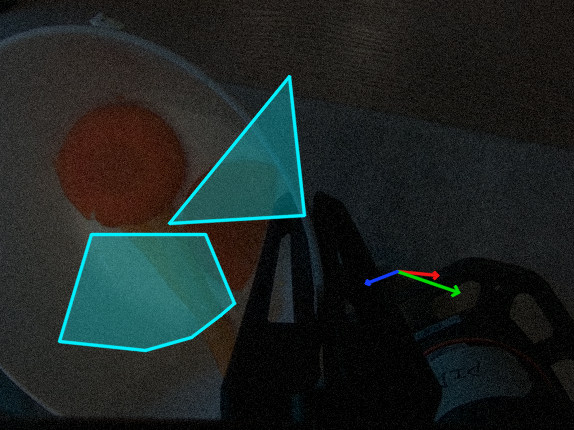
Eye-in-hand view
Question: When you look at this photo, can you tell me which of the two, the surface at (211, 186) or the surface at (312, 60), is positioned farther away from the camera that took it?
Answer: surface at (312, 60)

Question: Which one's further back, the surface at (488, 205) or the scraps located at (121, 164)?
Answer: surface at (488, 205)

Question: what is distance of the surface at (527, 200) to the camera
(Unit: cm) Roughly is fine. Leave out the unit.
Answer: 71

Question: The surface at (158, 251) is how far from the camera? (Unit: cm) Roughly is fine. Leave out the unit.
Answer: 14

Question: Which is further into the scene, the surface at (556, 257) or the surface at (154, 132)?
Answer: surface at (556, 257)

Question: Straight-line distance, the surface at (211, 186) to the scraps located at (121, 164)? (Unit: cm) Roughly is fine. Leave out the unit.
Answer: 3

